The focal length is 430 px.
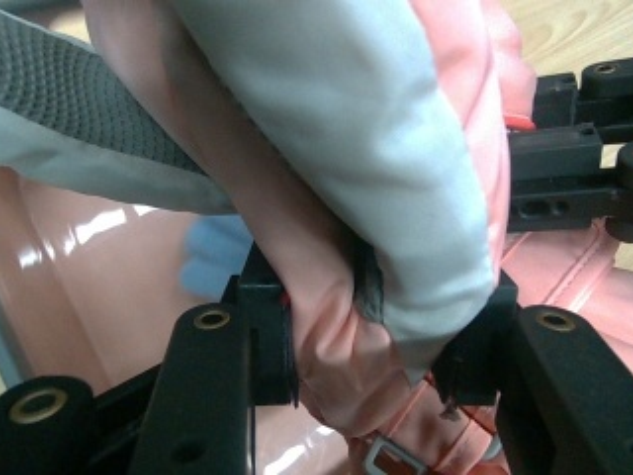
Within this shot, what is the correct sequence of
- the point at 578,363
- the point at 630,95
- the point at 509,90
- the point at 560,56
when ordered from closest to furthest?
1. the point at 578,363
2. the point at 509,90
3. the point at 630,95
4. the point at 560,56

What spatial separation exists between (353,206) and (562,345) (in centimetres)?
4.0

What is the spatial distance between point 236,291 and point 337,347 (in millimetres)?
23

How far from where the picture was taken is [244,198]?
0.242 ft

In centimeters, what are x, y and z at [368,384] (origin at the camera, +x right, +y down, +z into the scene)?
(1.0, 2.9, 8.5)

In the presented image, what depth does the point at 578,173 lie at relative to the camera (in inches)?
3.03

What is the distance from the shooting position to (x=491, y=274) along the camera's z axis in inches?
2.81

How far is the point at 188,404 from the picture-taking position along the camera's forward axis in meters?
0.054

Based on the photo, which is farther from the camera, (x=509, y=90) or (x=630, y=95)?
(x=630, y=95)

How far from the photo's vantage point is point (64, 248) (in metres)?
0.214

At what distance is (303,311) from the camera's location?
79 millimetres

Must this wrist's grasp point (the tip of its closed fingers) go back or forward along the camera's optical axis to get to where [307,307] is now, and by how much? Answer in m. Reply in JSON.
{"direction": "back", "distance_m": 0.035}

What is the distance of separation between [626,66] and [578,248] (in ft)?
0.191

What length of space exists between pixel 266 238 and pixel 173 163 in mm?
30

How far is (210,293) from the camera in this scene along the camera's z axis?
0.216 meters

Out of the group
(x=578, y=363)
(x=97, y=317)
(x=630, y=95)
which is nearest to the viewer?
(x=578, y=363)

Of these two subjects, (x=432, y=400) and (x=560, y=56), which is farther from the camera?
(x=560, y=56)

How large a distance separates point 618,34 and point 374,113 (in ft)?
1.525

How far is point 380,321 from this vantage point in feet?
0.253

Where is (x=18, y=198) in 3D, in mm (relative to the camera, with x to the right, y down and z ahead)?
(-148, -19, 212)

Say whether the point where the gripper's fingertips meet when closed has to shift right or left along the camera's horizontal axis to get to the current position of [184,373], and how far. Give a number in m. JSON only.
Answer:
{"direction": "left", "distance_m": 0.029}

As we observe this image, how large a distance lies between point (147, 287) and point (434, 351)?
0.581 feet

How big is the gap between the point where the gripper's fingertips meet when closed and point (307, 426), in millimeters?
142

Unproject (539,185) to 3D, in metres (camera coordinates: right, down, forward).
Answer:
(0.041, -0.010, 0.079)

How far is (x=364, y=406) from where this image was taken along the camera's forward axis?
9.0 centimetres

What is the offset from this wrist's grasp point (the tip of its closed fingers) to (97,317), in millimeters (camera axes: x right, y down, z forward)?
(-117, 32, 97)

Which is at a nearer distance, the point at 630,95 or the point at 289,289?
the point at 289,289
